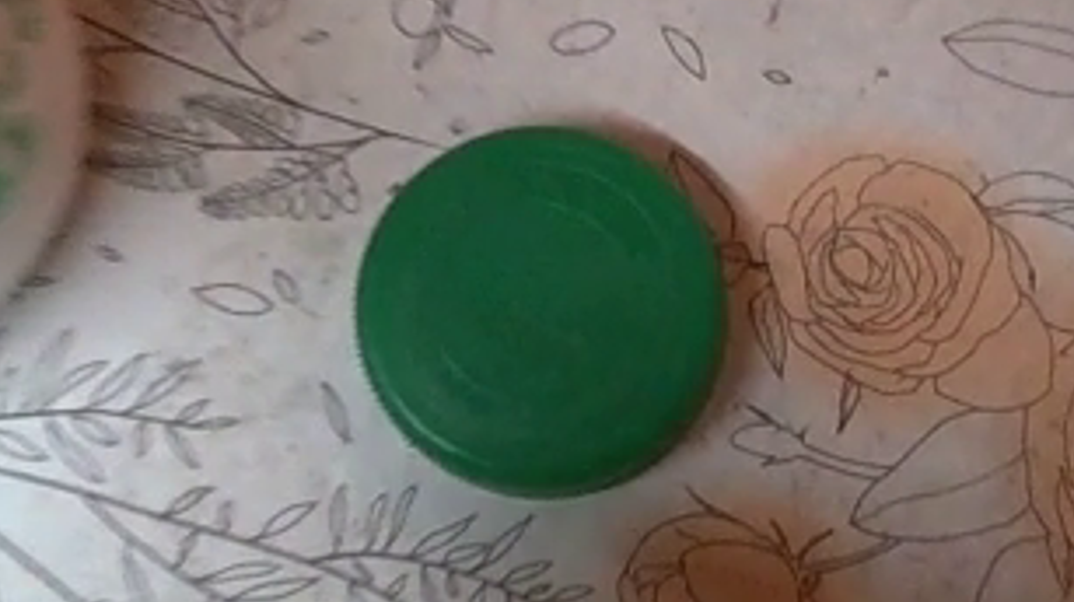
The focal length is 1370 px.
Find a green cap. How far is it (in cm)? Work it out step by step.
Position in the image: (543, 309)
Opposite edges: (355, 313), (729, 313)
Size in pixels = 729 − 355 = 374 px
Actual size ≈ 4.0 cm
Distance = focal length × actual size ÷ size in pixels = 1370 × 4.0 ÷ 374 = 14.7 cm
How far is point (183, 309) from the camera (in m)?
0.157
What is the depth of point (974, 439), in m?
0.147
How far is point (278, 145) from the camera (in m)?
0.160
